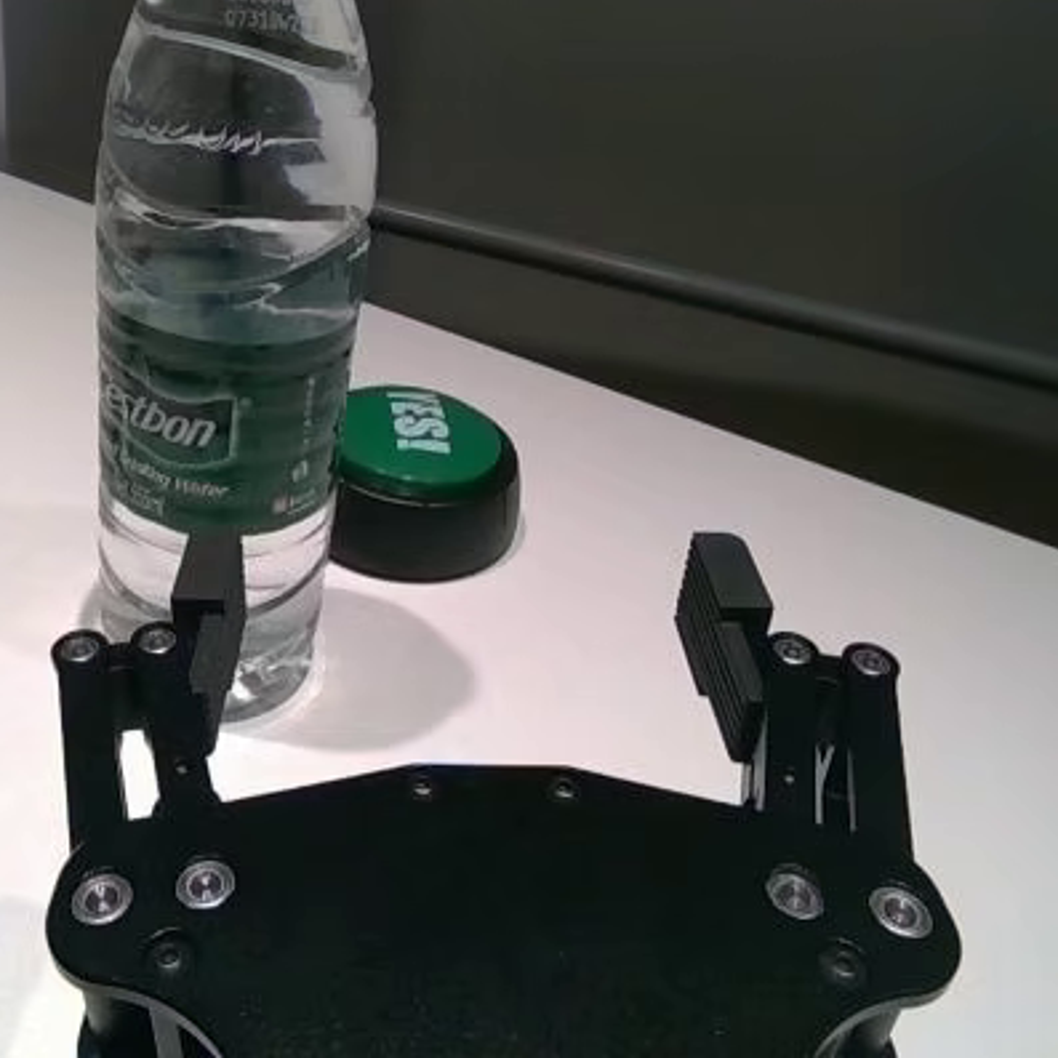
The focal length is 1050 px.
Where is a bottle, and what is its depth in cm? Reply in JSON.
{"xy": [238, 153], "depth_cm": 20.8}
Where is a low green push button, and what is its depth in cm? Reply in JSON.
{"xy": [427, 473], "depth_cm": 35.3}
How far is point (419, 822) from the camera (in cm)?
10.9
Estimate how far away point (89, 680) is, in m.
0.139
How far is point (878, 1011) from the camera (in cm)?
9.5
